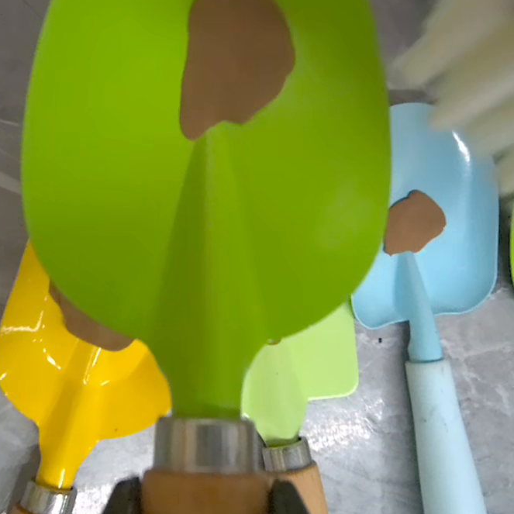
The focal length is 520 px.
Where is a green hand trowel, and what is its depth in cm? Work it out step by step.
Pixel: (206, 194)
Edge pixels: (29, 229), (383, 229)
Size in pixels = 383 - 29 = 354 px
Real size ≈ 6.8 cm
Depth = focal length * real size / size in pixels = 520 * 6.8 / 354 = 10.0 cm
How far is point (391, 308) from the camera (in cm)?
22.4
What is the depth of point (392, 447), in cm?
22.6
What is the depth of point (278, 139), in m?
0.102
